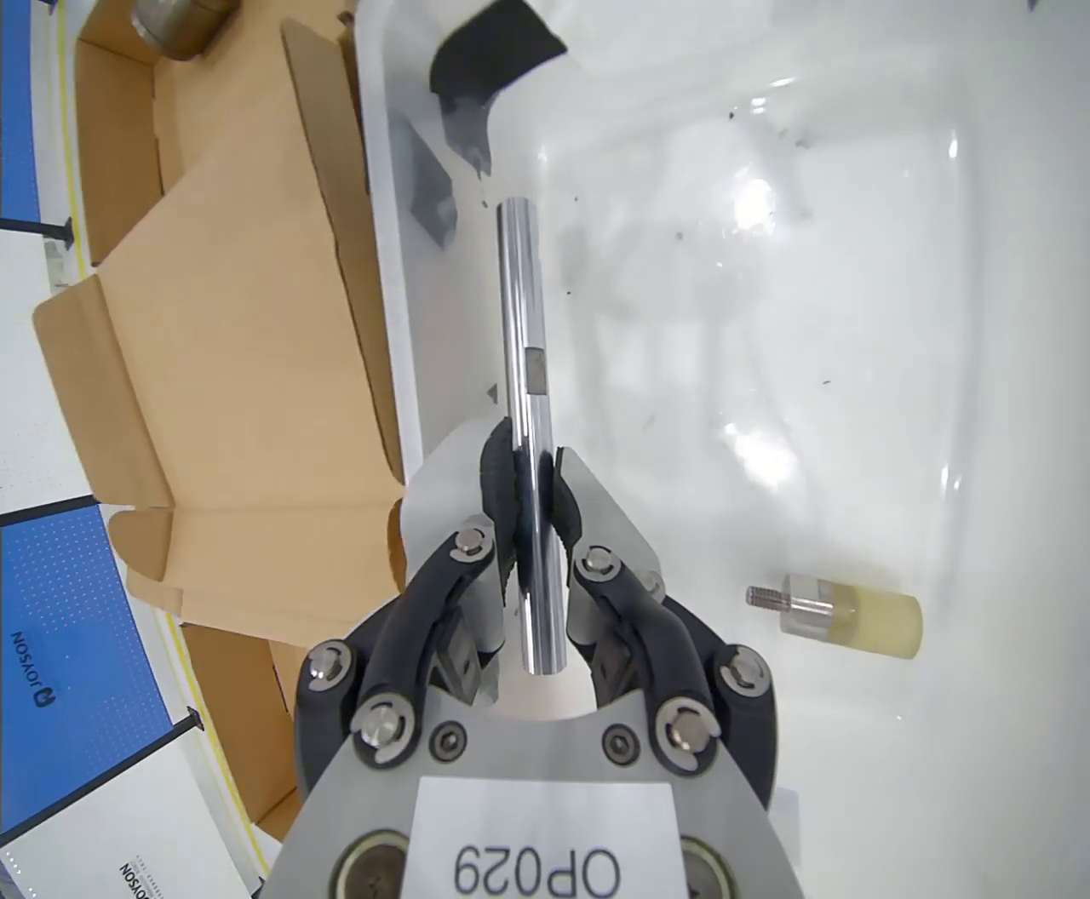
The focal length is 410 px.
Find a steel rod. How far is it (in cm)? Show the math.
Position in the image: (524, 297)
Endpoints: (517, 198), (546, 674)
Size in pixels = √((546 - 517)² + (674 - 198)²) = 477 px
Real size ≈ 15.1 cm
Distance from the camera = focal length × real size / size in pixels = 410 × 15.1 / 477 = 13.0 cm
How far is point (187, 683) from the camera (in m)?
2.170
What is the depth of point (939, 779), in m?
0.163
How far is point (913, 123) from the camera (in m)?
0.133
